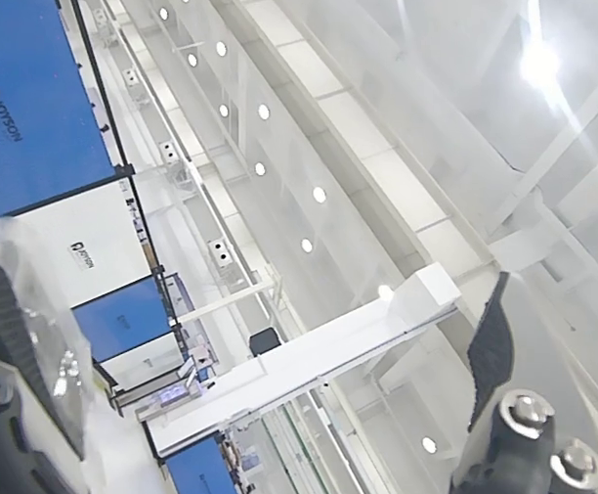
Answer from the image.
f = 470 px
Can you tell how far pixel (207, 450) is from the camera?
About 720 centimeters.
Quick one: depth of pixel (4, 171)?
Estimated at 255 centimeters.
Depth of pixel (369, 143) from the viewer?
Its depth is about 905 centimeters.
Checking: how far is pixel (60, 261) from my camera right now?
Looks like 342 centimeters.
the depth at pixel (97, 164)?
Around 285 centimeters.
